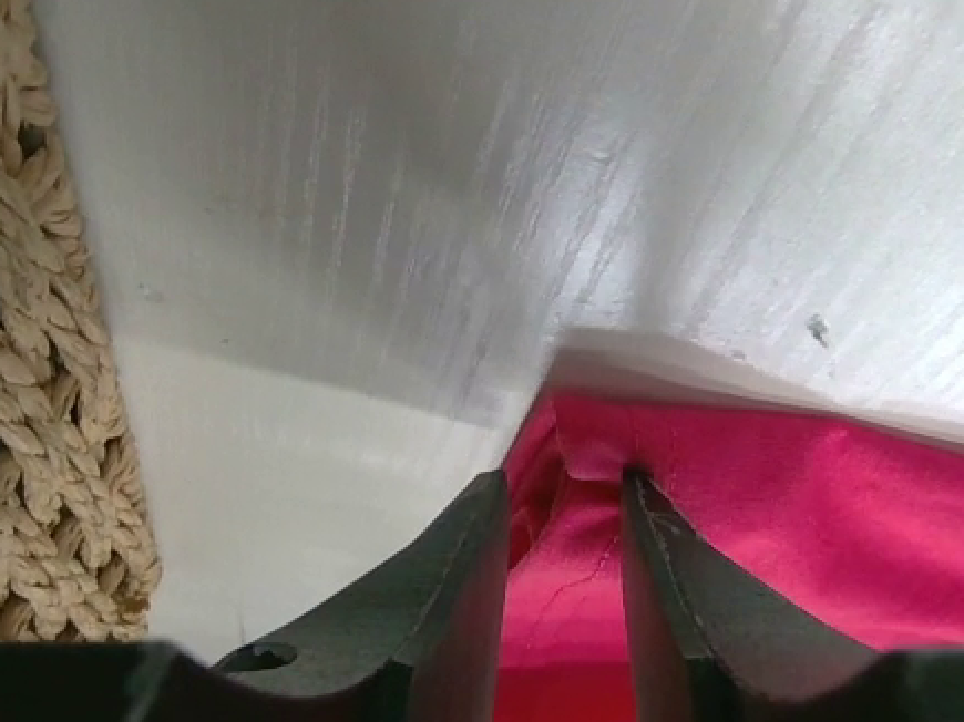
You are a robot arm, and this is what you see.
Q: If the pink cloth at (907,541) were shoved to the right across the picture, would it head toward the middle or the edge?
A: The edge
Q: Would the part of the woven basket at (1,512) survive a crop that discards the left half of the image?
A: No
